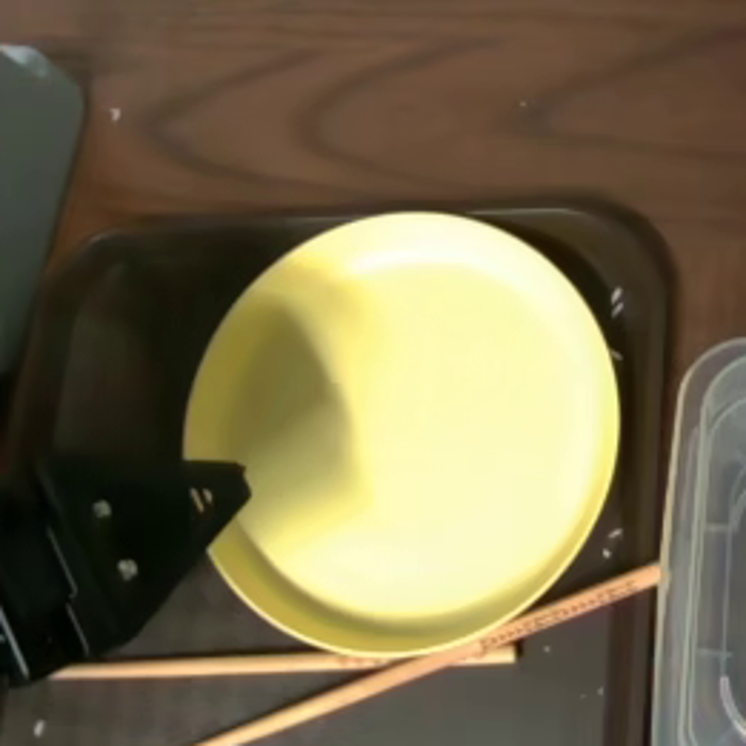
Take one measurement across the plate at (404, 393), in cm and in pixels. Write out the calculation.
True size ~ 18.3 cm
Edge pixels: (351, 223), (458, 641)
Apparent size = sqrt((458 - 351)**2 + (641 - 223)**2) = 431 px
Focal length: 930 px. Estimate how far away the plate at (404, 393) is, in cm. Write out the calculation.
Distance from the camera = focal length * true size / apparent size = 930 * 18.3 / 431 = 39.5 cm
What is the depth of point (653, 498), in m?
0.353
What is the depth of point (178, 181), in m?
0.466
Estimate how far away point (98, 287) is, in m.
0.467
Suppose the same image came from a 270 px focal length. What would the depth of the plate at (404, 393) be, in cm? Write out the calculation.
Distance from the camera = focal length * true size / apparent size = 270 * 18.3 / 431 = 11.5 cm
